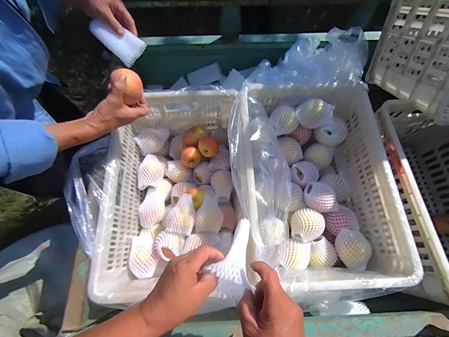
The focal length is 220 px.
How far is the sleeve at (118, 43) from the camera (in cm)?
52.2
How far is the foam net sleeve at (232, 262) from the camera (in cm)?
34.8
